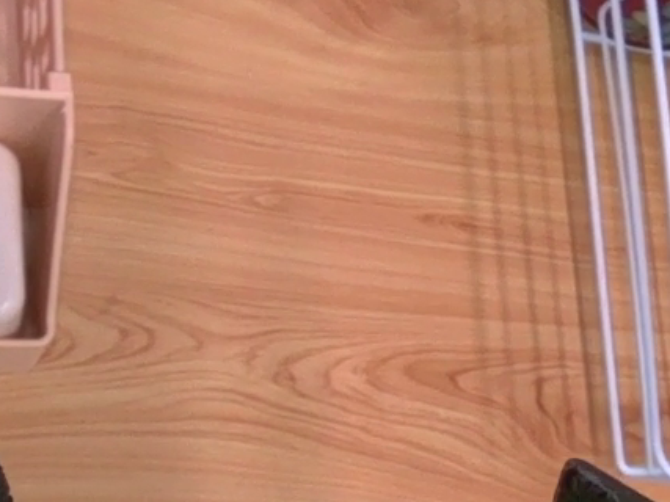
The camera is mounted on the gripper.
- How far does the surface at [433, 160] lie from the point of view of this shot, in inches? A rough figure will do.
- 18 inches
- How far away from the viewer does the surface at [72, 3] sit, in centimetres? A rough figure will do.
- 40 centimetres
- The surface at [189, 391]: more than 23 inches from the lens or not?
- no
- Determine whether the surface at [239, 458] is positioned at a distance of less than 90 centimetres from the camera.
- yes
